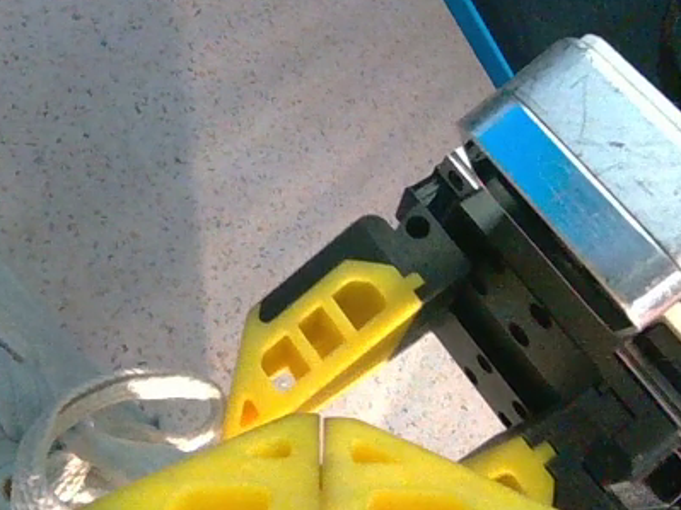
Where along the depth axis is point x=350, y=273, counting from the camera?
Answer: 6.3 inches
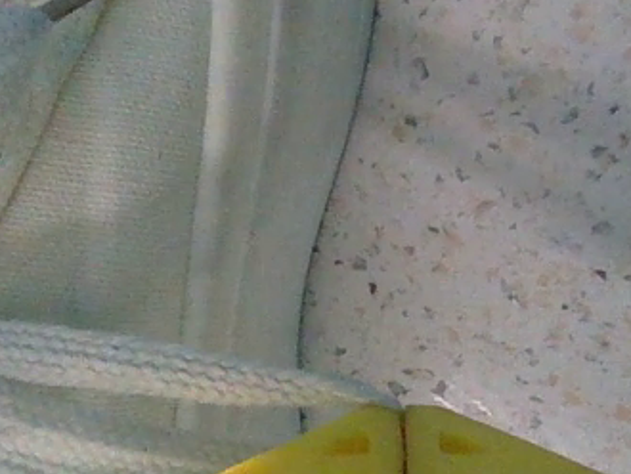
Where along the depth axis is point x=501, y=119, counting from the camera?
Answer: 5.4 inches
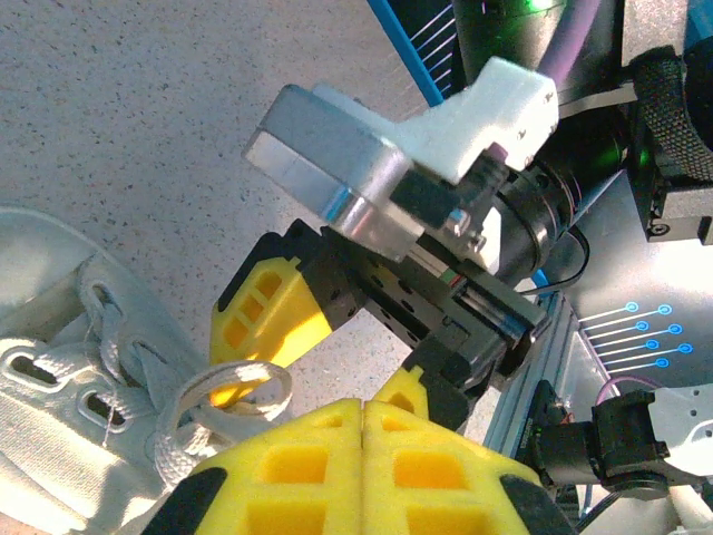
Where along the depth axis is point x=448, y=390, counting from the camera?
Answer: 5.1 inches
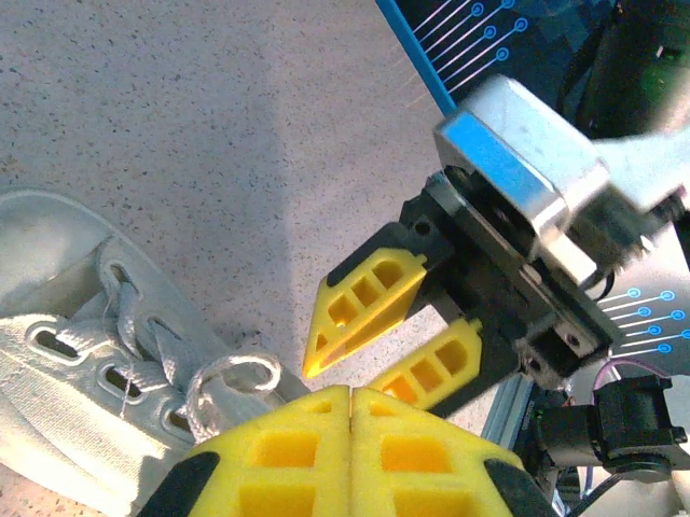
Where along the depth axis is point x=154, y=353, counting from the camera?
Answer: 6.9 inches
